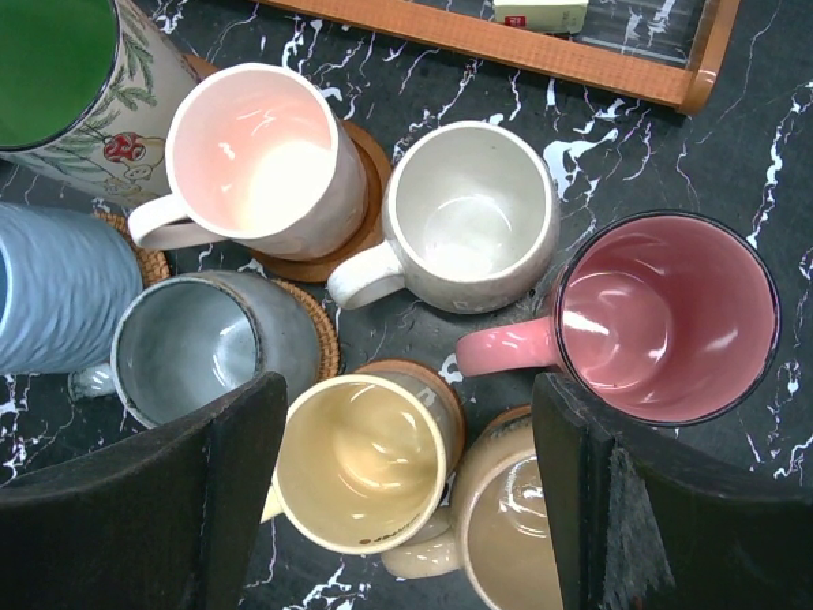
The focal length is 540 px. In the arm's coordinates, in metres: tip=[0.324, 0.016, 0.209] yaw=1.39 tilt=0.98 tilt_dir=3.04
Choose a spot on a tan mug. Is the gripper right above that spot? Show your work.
Tan mug: pixel (371, 446)
Going straight down, the gripper lands at: (453, 377)
Offset right in the image ≈ -0.050 m
Offset up in the image ≈ -0.043 m
Image right, in the arm's axes = (cos(yaw), sin(yaw)) = (cos(1.39), sin(1.39)) = (0.180, 0.984)
Image up, in the arm's axes = (-sin(yaw), cos(yaw)) = (-0.984, 0.180)
Move = offset right × image right + offset up × image up = -0.050 × (0.180, 0.984) + (-0.043) × (-0.984, 0.180) = (0.033, -0.057) m
Goal = tip + move = (0.324, 0.016) + (0.033, -0.057) = (0.357, -0.041) m
Distance to move = √(0.033² + (-0.057)²) = 0.066 m
Lined up (within 0.02 m)? 0.066 ≥ 0.02, so no
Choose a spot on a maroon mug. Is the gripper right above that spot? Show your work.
Maroon mug: pixel (659, 320)
Going straight down, the gripper lands at: (453, 377)
Offset right in the image ≈ 0.124 m
Offset up in the image ≈ 0.034 m
Image right, in the arm's axes = (cos(yaw), sin(yaw)) = (cos(1.39), sin(1.39)) = (0.180, 0.984)
Image up, in the arm's axes = (-sin(yaw), cos(yaw)) = (-0.984, 0.180)
Move = offset right × image right + offset up × image up = 0.124 × (0.180, 0.984) + 0.034 × (-0.984, 0.180) = (-0.011, 0.128) m
Goal = tip + move = (0.324, 0.016) + (-0.011, 0.128) = (0.313, 0.144) m
Distance to move = √((-0.011)² + 0.128²) = 0.128 m
Lined up (within 0.02 m)? 0.128 ≥ 0.02, so no
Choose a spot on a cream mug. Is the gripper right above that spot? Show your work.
Cream mug: pixel (265, 169)
Going straight down, the gripper lands at: (453, 377)
Offset right in the image ≈ -0.107 m
Offset up in the image ≈ 0.122 m
Image right, in the arm's axes = (cos(yaw), sin(yaw)) = (cos(1.39), sin(1.39)) = (0.180, 0.984)
Image up, in the arm's axes = (-sin(yaw), cos(yaw)) = (-0.984, 0.180)
Move = offset right × image right + offset up × image up = -0.107 × (0.180, 0.984) + 0.122 × (-0.984, 0.180) = (-0.139, -0.083) m
Goal = tip + move = (0.324, 0.016) + (-0.139, -0.083) = (0.185, -0.067) m
Distance to move = √((-0.139)² + (-0.083)²) = 0.162 m
Lined up (within 0.02 m)? 0.162 ≥ 0.02, so no
